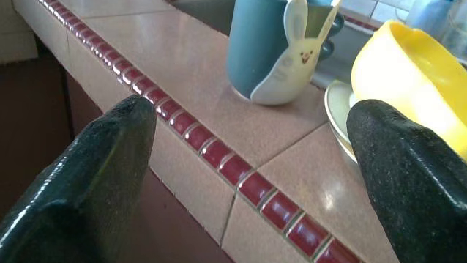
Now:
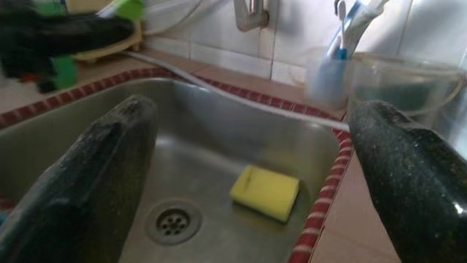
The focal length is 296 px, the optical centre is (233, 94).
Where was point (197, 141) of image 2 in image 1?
hidden
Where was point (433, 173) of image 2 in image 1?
on the gripper
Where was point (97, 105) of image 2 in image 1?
[231, 5]
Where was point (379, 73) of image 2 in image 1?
out of view
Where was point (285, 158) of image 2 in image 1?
hidden
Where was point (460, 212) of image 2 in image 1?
on the gripper
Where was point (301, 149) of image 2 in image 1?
hidden
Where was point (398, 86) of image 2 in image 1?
out of view
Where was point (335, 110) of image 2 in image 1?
hidden
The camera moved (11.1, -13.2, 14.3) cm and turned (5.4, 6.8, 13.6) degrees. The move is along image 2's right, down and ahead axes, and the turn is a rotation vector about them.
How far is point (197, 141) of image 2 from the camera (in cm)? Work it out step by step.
Same point in image 1: hidden, so can't triangulate
Depth ≈ 55.3 cm
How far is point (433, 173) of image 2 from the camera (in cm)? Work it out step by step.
Same point in image 1: it moves with the camera, so can't triangulate
Depth ≈ 6.1 cm
